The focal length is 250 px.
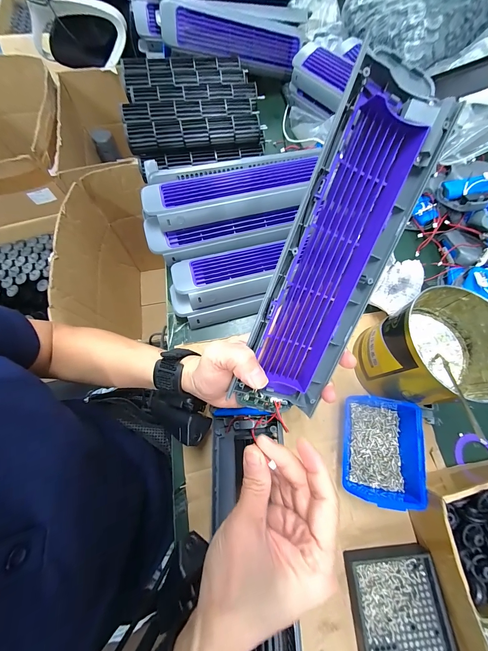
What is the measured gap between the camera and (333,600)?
0.281 meters

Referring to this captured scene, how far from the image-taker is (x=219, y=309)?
0.365 metres

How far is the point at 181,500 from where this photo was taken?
31.1 cm

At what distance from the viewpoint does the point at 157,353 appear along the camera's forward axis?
27.9 centimetres

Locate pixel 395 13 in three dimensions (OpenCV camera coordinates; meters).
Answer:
(0.303, -0.619, 0.464)

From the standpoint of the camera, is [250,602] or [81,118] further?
[81,118]

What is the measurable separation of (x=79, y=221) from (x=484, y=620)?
1.030 m

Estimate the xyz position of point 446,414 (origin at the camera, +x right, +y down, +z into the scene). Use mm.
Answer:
(282, 122, 341)

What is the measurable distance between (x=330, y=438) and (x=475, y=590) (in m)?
0.172

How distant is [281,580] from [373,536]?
22.1 centimetres

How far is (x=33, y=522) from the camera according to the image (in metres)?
0.171

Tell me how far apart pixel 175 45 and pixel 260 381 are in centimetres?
63.9

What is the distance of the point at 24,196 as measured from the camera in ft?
2.703

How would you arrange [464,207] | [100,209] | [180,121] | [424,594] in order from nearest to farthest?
[424,594], [464,207], [180,121], [100,209]

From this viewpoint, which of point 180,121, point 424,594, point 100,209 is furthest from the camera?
point 100,209

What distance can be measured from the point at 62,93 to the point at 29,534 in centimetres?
127.3

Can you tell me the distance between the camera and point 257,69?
49.4cm

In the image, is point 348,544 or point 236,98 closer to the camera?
point 348,544

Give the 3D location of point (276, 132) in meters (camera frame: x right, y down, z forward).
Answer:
(0.068, -0.395, 0.497)

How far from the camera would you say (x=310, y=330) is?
23.2 cm

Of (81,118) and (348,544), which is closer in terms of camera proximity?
(348,544)

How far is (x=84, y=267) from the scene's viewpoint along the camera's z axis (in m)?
0.758

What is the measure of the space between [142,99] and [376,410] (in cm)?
61.9
